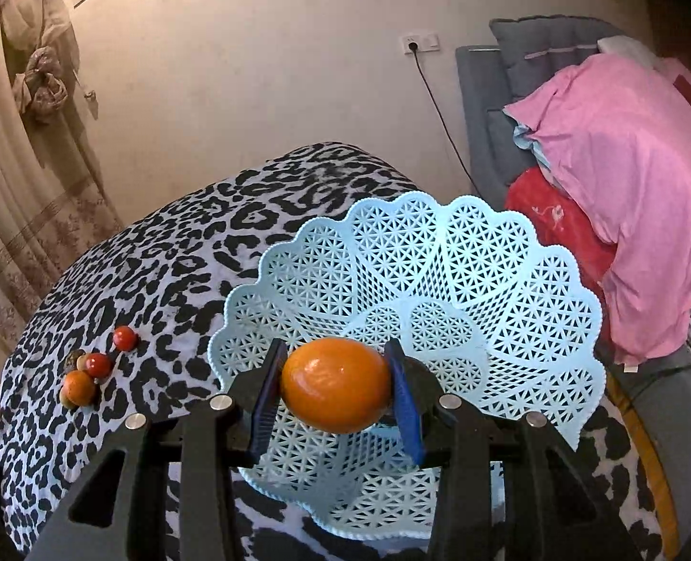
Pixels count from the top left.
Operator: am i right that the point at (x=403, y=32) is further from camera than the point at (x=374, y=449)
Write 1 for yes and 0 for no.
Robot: 1
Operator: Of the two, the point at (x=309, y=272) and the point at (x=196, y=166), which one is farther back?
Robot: point at (x=196, y=166)
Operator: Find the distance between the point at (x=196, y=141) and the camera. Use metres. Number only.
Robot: 0.991
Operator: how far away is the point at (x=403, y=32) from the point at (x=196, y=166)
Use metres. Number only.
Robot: 1.036
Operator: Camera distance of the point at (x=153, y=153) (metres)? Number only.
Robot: 0.964
